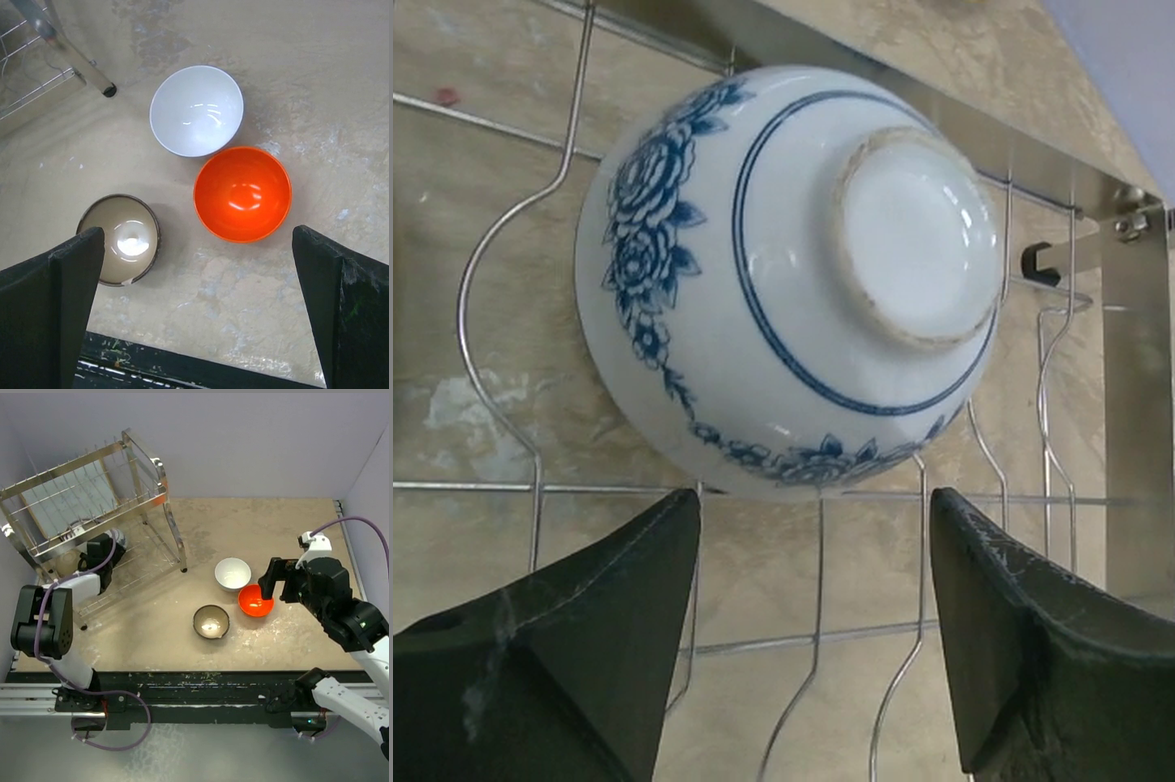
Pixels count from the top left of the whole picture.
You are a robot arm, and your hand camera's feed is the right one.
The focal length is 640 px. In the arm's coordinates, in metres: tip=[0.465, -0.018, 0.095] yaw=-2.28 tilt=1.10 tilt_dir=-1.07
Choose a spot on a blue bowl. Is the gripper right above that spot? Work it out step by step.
Blue bowl: at (794, 277)
Where the gripper would land: (814, 502)
Error right in the picture ≈ -0.022 m
Error up in the picture ≈ 0.043 m
Picture right, in the arm's axes = (cos(yaw), sin(yaw)) = (cos(-2.28), sin(-2.28)) = (-0.651, -0.759)
Picture up, in the arm's axes = (-sin(yaw), cos(yaw)) = (0.759, -0.651)
Move = error right · picture right + error up · picture up = -0.022 · (-0.651, -0.759) + 0.043 · (0.759, -0.651) = (0.047, -0.011) m
Goal = tip + move = (0.465, -0.018) + (0.047, -0.011) = (0.512, -0.029) m
Length of the move = √(0.047² + (-0.011)²) = 0.048 m
Lined up (within 0.02 m)? 0.048 ≥ 0.02, so no
